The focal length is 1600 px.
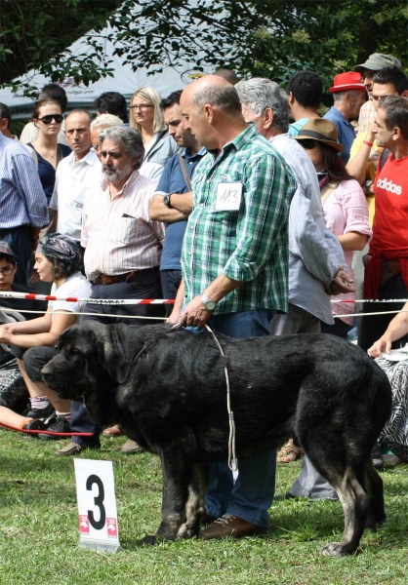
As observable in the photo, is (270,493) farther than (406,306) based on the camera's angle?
No

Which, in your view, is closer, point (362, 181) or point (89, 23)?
point (362, 181)

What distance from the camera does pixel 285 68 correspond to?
2144 centimetres

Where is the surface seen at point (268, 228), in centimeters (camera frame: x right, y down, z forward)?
(32, -31, 788)

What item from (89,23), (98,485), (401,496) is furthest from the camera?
(89,23)

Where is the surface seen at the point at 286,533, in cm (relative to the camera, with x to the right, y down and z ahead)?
(43, 125, 831)

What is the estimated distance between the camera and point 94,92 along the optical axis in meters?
23.5

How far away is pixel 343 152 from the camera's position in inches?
556

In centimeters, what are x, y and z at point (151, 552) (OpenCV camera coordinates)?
(-25, 124, 765)

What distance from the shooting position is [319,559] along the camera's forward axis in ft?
24.5

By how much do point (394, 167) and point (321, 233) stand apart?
241 cm

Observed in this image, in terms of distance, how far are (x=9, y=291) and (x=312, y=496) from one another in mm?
5516

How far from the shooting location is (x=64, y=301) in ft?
42.9

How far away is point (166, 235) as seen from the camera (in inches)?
475

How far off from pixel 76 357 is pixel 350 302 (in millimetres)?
4165

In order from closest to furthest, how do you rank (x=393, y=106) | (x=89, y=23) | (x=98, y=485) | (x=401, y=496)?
1. (x=98, y=485)
2. (x=401, y=496)
3. (x=393, y=106)
4. (x=89, y=23)

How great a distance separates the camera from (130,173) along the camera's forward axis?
1264 cm

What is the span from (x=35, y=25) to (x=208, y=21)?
2966mm

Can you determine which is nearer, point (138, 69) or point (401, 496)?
point (401, 496)

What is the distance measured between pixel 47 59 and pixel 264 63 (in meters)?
2.98

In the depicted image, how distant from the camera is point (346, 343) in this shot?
7801 mm

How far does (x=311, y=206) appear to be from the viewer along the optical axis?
9.58 meters

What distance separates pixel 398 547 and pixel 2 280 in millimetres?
7072
